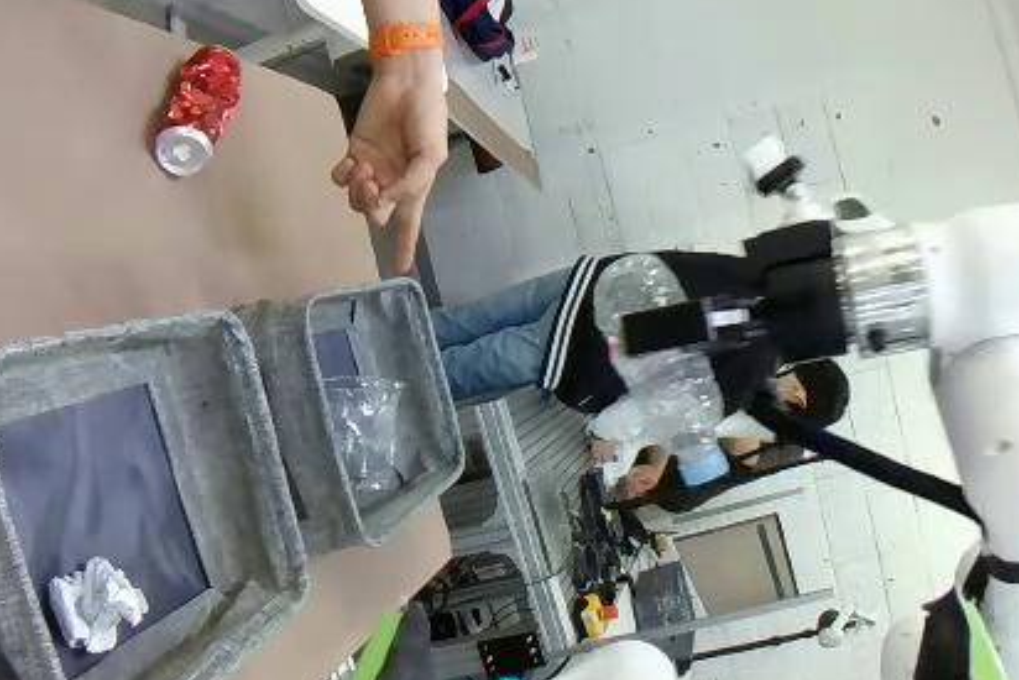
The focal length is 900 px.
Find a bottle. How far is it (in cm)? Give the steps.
Pixel: (676, 394)
Edges: (627, 385), (700, 354)
Apparent size = √((700 - 627)² + (385 - 354)²) = 79 px
True size ≈ 5.2 cm
Distance = focal length × true size / apparent size = 900 × 5.2 / 79 = 59.2 cm
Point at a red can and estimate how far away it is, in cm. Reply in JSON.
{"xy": [204, 105], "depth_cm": 67.5}
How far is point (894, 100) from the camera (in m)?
3.264
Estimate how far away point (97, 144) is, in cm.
57.6
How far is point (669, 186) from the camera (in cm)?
337.6
